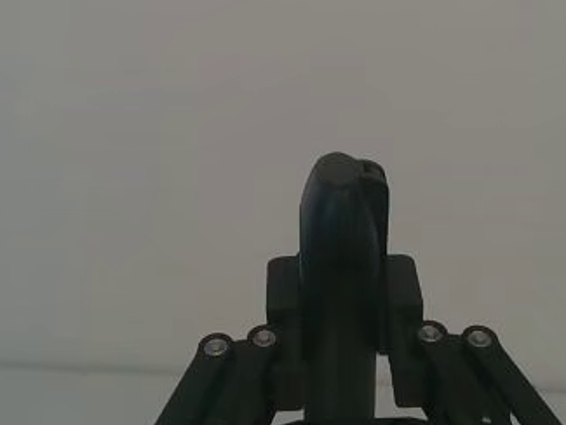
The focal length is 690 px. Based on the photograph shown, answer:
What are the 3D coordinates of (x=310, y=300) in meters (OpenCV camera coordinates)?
(0.006, 0.019, 0.156)

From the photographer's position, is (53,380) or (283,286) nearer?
(283,286)

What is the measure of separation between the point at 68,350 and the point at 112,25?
1.102 ft

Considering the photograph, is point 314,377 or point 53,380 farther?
point 53,380

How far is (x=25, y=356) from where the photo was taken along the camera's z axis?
2.410 ft

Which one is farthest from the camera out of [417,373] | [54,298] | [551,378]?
[54,298]

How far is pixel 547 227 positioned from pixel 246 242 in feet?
0.819

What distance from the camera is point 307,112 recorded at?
0.545 metres

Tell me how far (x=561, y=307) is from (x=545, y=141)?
138 millimetres

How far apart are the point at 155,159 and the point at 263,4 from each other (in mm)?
169

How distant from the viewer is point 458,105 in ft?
1.665

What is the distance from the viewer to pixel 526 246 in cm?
53.2

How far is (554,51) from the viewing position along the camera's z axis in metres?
0.476

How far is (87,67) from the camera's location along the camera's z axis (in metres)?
0.589

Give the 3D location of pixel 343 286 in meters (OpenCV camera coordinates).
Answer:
(0.014, 0.016, 0.154)

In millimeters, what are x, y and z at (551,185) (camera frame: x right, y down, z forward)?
(202, -20, 508)

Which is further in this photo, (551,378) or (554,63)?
(551,378)

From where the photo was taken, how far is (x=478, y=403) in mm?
131

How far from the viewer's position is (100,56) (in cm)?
58.2

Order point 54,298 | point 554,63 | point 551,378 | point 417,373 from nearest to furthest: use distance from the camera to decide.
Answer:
1. point 417,373
2. point 554,63
3. point 551,378
4. point 54,298

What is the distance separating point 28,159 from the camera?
64.0 cm

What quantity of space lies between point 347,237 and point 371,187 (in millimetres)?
13

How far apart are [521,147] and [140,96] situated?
31.6cm
